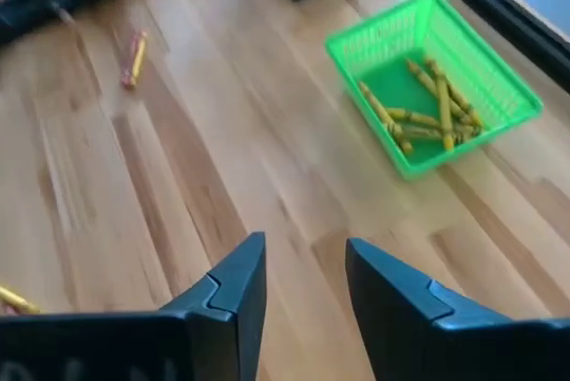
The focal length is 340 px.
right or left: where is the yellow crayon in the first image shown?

left

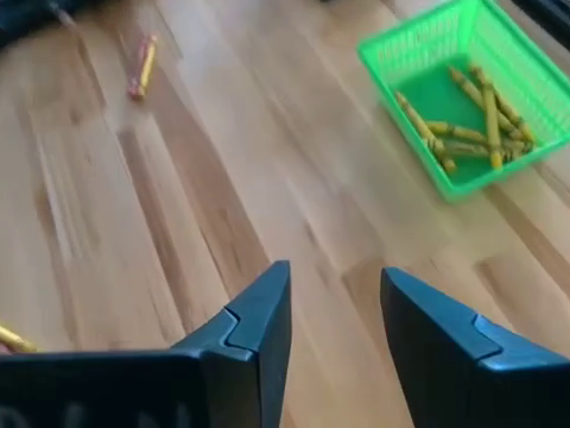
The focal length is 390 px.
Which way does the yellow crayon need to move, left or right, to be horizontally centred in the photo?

right

